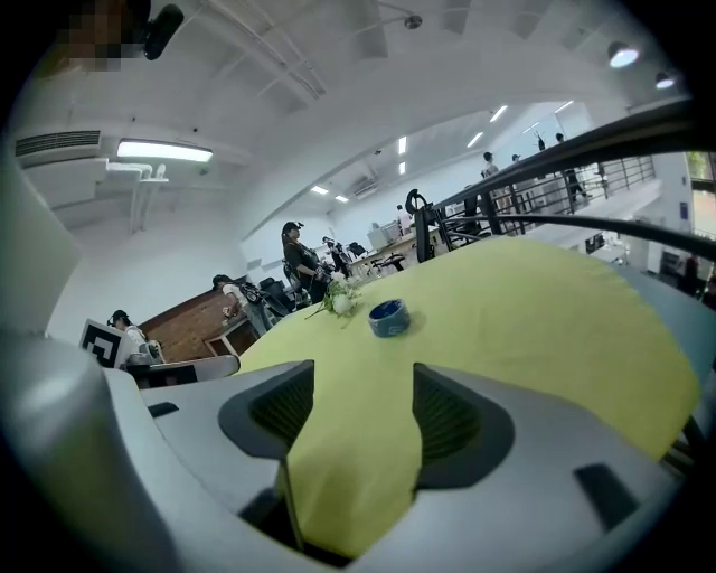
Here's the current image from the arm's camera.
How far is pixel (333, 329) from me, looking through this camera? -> 495 mm
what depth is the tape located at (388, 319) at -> 327 mm
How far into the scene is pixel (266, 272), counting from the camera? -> 3584 mm
